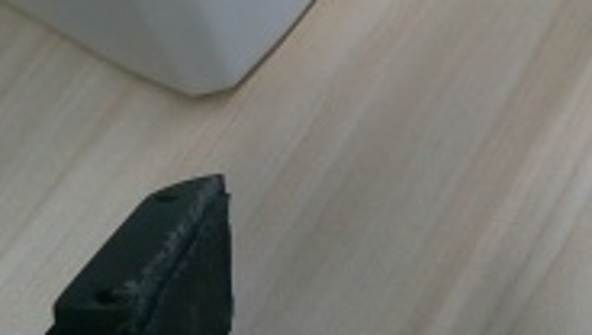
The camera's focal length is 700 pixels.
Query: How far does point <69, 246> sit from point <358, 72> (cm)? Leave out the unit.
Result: 8.1
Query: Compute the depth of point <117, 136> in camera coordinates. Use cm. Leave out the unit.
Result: 17.9
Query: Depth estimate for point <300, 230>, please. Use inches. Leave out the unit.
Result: 6.4
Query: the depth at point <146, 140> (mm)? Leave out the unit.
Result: 178
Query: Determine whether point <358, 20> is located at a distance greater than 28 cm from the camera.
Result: nope
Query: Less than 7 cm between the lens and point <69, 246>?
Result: nope
